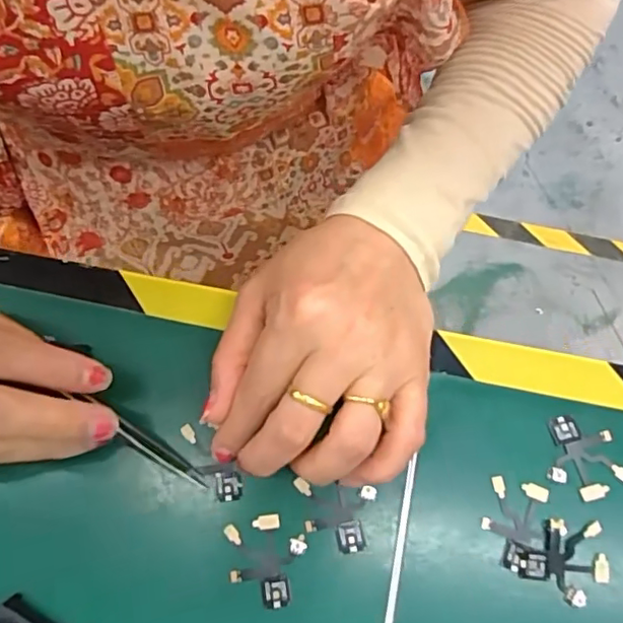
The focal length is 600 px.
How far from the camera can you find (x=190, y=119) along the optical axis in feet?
0.883

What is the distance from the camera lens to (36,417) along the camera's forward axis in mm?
210

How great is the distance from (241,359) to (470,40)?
20.8 cm

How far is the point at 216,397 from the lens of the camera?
0.788 feet

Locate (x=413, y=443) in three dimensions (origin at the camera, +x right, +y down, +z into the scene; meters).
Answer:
(0.039, 0.050, 0.226)

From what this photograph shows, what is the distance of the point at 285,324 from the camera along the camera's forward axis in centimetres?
22.2

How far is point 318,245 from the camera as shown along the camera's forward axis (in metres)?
0.250

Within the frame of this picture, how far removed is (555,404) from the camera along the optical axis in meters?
0.262

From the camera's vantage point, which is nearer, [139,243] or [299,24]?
[299,24]

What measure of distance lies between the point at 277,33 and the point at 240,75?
0.92 inches

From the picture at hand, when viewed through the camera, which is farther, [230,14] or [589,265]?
[589,265]

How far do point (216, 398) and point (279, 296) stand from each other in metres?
0.050

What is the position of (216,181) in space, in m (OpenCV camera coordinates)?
(-0.059, -0.081, 0.373)

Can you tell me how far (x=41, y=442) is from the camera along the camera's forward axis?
0.217 metres

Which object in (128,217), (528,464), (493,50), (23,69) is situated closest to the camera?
(23,69)

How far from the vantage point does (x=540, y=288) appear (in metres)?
1.109

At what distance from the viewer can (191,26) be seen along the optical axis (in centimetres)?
23.6

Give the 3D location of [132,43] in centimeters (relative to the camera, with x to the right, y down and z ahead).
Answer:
(-7.1, -10.6, 23.6)

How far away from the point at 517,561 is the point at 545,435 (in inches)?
2.10

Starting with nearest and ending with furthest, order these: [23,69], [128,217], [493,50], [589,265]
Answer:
1. [23,69]
2. [493,50]
3. [128,217]
4. [589,265]

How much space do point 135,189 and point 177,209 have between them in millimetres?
28

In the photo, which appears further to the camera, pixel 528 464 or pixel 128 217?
pixel 128 217

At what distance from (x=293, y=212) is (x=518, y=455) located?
0.221 metres
